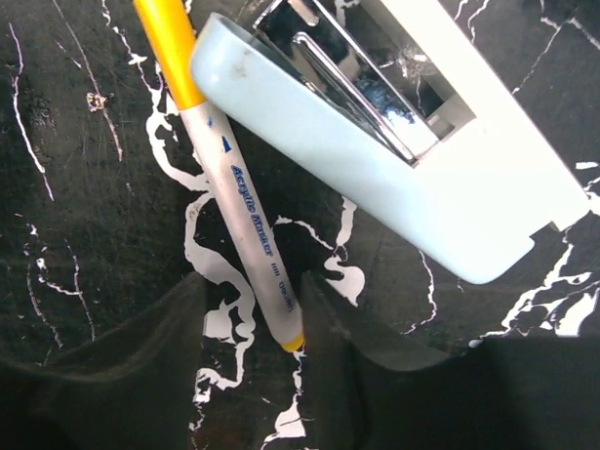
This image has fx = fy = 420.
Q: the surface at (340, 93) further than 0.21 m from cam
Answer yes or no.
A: No.
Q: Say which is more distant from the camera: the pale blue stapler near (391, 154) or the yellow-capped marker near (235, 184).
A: The yellow-capped marker.
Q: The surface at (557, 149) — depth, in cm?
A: Around 13.6 cm.
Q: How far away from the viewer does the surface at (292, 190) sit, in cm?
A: Around 13.9 cm.
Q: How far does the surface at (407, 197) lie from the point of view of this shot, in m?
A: Around 0.111 m.
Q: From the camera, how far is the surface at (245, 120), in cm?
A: Around 10.0 cm.
